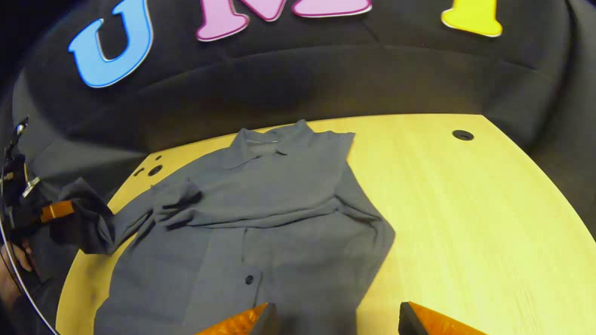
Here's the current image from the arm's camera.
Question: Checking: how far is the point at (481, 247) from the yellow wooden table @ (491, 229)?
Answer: 4.2 centimetres.

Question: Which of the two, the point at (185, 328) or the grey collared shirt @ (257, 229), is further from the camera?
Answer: The grey collared shirt @ (257, 229).

